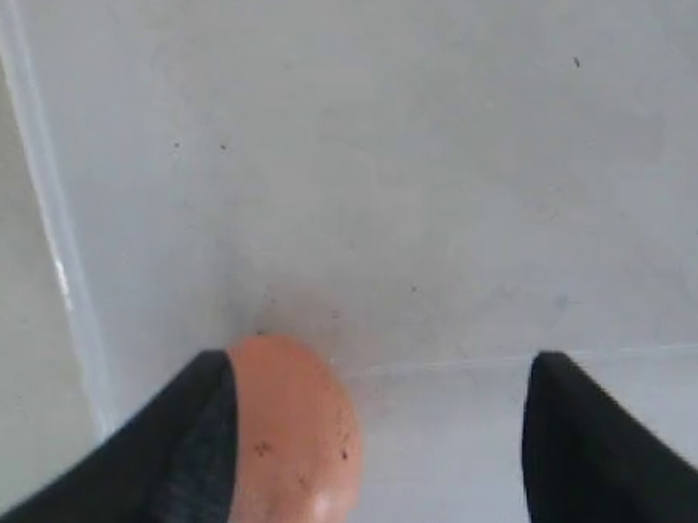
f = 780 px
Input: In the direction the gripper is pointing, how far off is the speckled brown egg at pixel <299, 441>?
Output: 59 mm from the fingertips.
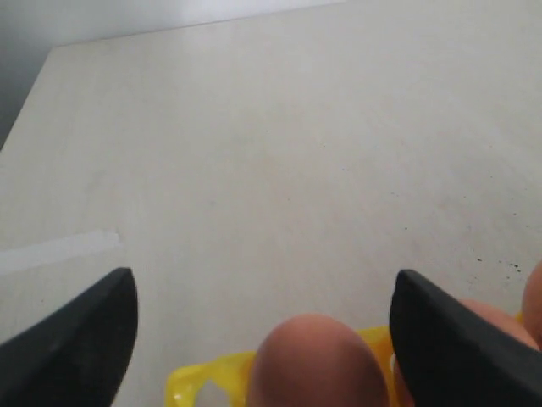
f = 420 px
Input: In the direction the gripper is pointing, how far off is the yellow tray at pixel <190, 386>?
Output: 16 mm from the fingertips.
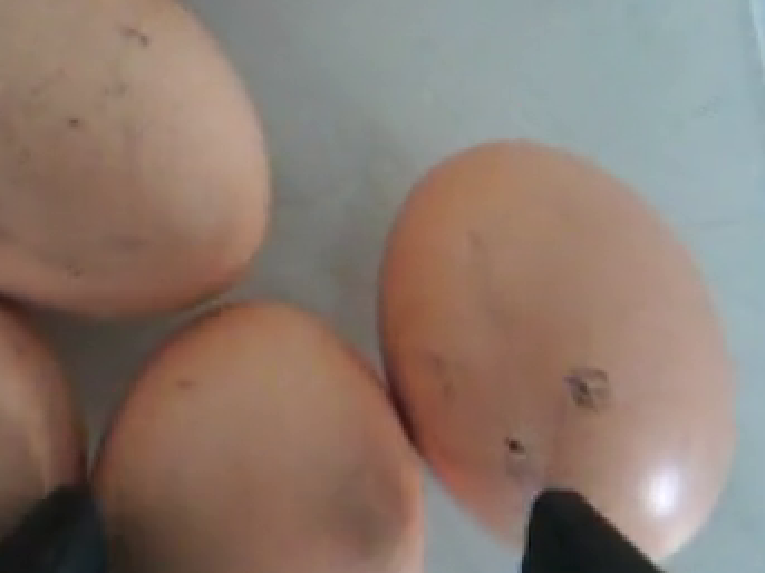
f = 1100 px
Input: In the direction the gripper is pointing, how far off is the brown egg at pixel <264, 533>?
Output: 5 mm from the fingertips.
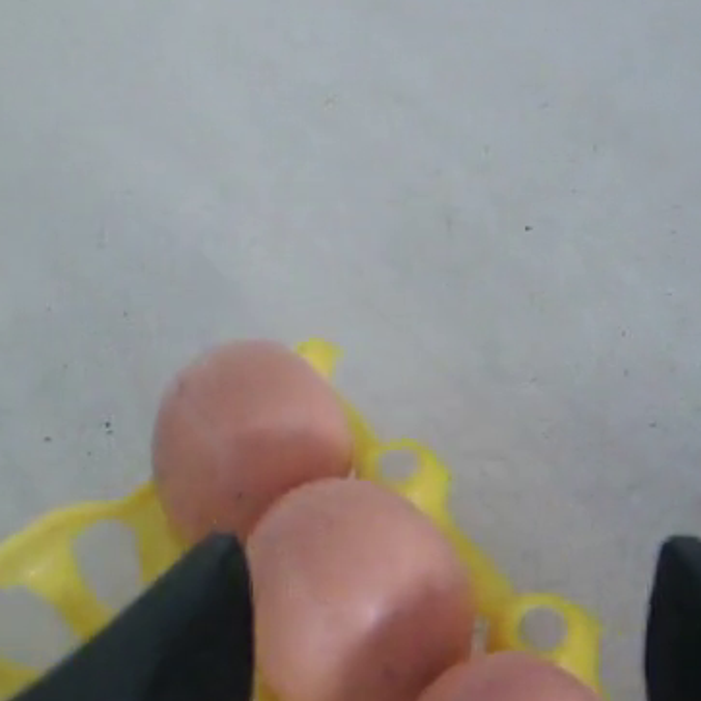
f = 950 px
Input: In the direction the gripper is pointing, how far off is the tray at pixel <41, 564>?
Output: 90 mm from the fingertips.
